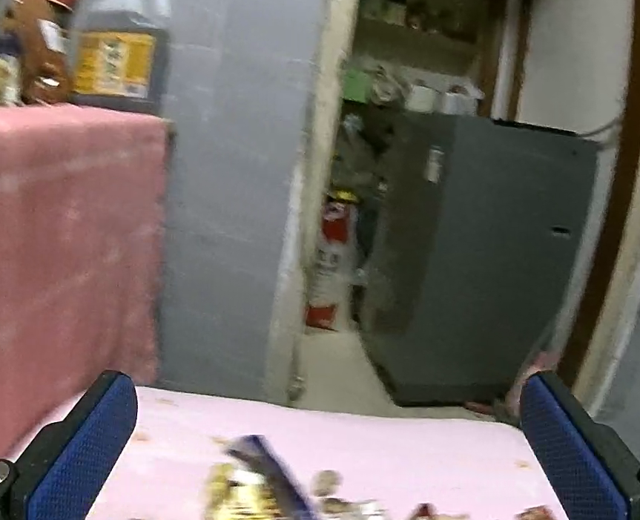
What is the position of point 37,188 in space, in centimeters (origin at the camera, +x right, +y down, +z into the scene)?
(-20.5, -5.0, 28.2)

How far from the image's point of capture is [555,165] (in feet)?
3.698

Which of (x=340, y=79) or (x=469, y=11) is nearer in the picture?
(x=340, y=79)

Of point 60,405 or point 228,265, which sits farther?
point 228,265

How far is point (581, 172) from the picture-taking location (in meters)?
1.149

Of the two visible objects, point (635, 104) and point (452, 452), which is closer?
point (452, 452)

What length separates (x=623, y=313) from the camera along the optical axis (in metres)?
0.840

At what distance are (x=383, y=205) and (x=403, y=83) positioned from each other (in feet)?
2.179

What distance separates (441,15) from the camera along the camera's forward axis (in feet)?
5.961

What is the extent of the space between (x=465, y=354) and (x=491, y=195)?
466 millimetres

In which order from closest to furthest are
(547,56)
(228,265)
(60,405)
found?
1. (60,405)
2. (228,265)
3. (547,56)

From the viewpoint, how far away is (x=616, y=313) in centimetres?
85.5

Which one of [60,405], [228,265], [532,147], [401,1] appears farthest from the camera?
[401,1]

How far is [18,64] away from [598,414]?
1.333 meters

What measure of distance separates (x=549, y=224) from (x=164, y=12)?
1.100 metres

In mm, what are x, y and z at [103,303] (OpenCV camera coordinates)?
(-238, 50, 461)

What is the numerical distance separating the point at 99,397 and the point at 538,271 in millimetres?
1304

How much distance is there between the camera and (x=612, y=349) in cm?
86.5

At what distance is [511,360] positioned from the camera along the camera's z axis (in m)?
1.286

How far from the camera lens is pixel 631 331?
2.781ft

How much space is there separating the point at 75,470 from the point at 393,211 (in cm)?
143.5

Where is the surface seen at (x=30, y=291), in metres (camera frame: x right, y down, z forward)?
(-0.222, 0.026, 0.299)

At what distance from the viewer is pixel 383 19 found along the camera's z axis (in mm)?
1814
